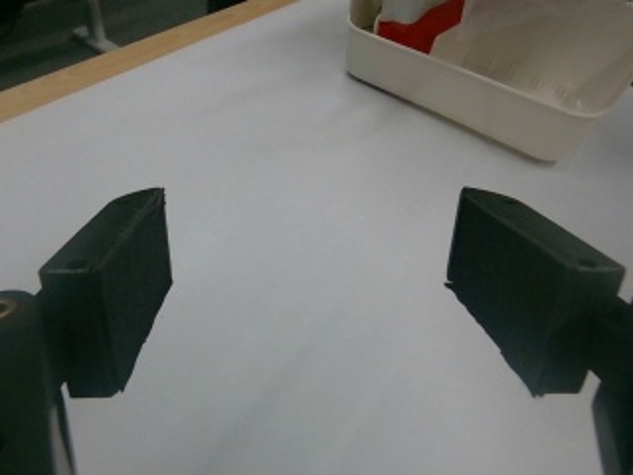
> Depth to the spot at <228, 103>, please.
Approximately 36.4 cm.
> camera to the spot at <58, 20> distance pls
Approximately 179.2 cm.
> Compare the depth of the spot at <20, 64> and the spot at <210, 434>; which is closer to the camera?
The spot at <210, 434>.
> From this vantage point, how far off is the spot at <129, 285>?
Approximately 8.0 cm.
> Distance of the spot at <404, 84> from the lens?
Approximately 38.6 cm.
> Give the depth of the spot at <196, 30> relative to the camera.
Approximately 47.4 cm.
